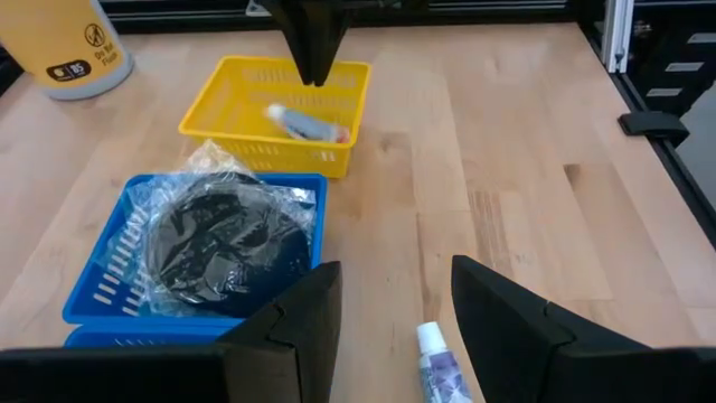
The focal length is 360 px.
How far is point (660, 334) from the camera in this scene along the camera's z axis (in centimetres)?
24.7

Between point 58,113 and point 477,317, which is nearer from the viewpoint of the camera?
point 477,317

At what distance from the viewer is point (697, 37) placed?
47.4 centimetres

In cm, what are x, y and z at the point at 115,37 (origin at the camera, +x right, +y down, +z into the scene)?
(-29.1, -19.9, 42.5)

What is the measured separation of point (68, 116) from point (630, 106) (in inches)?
24.32

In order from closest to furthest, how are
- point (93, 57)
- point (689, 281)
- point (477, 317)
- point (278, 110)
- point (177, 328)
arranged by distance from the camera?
point (477, 317) → point (177, 328) → point (689, 281) → point (278, 110) → point (93, 57)

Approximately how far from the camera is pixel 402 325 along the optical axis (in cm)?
26.0

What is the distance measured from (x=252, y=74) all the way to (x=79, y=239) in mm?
218

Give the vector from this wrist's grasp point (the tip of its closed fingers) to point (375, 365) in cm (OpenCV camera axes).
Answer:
(0.0, 9.0, 13.5)

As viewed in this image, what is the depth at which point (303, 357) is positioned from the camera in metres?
0.063

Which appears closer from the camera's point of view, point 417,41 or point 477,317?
point 477,317

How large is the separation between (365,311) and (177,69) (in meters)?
0.387

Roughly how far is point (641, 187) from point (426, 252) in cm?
20.6

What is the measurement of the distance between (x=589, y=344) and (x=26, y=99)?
0.590 m

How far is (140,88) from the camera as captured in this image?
0.432 m

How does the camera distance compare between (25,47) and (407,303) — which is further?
(25,47)

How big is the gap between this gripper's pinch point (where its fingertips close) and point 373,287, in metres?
0.174

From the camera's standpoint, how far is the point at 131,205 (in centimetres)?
26.3

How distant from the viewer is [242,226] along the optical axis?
230 mm

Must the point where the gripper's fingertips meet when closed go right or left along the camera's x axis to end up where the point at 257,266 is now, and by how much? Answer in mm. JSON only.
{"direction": "left", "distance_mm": 76}

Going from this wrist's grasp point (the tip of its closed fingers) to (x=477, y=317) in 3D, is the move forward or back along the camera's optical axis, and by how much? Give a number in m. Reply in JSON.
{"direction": "back", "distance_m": 0.022}

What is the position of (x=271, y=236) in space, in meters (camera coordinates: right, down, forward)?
(-0.058, 0.021, 0.236)

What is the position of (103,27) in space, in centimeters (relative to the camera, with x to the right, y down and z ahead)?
(-28.9, -20.0, 40.3)

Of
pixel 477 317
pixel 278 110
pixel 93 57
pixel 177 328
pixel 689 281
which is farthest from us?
pixel 93 57

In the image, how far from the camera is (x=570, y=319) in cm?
6.7

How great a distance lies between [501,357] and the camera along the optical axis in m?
0.076
